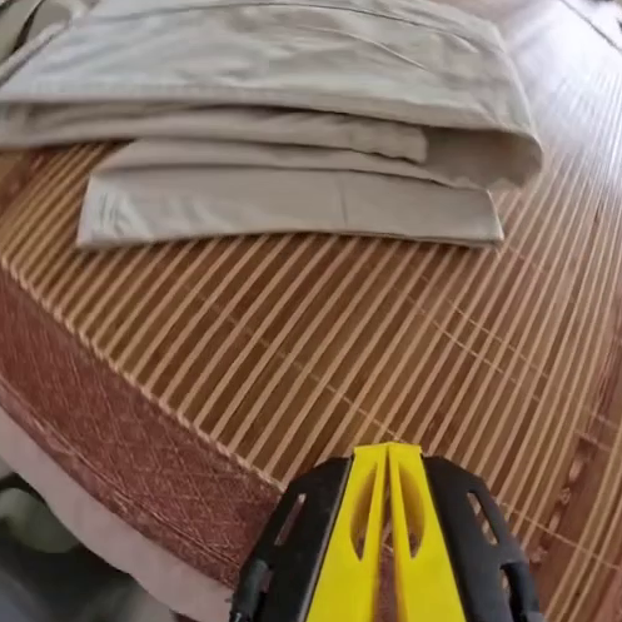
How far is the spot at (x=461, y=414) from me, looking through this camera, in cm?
about 21.6 cm

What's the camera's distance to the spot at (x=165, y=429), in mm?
about 194 mm

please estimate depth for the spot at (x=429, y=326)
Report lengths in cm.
about 23.8 cm

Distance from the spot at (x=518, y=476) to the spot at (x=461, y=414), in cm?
about 6.5 cm

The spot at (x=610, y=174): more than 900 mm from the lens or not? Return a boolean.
false

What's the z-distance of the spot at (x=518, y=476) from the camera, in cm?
about 20.1 cm

